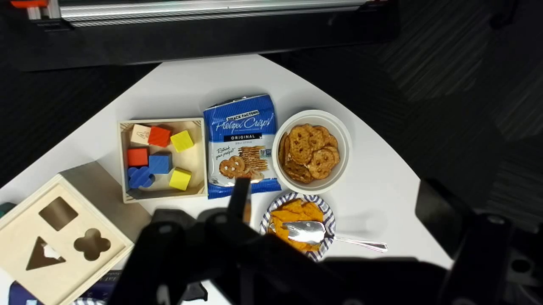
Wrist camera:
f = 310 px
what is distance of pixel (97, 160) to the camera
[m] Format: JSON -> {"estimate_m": 0.542}
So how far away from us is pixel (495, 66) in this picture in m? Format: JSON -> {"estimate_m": 1.370}
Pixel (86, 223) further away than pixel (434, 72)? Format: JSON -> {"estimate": false}
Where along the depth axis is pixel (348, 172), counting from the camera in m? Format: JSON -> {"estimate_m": 0.625}
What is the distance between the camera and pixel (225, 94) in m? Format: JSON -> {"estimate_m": 0.568}
